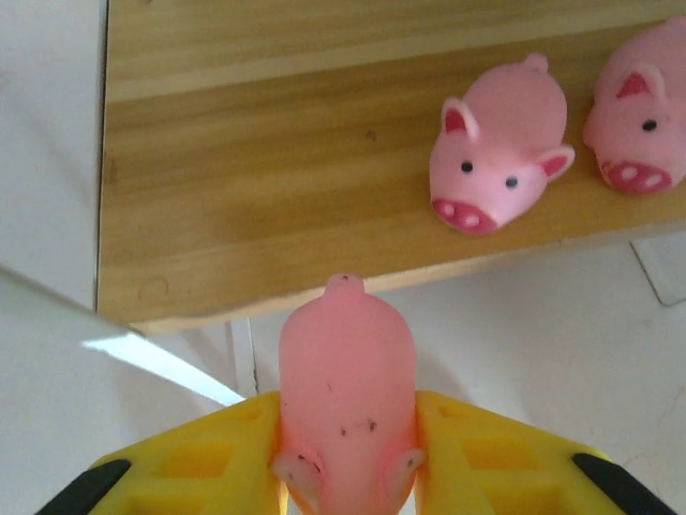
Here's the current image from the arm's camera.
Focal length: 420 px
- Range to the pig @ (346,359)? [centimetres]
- 7.9 centimetres.
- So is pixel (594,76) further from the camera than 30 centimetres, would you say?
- No.
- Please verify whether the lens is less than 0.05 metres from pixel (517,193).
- No.
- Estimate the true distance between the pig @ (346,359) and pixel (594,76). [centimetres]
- 13.4 centimetres.
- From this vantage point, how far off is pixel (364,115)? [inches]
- 5.4 inches.
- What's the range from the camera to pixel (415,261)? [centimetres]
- 11.6 centimetres.
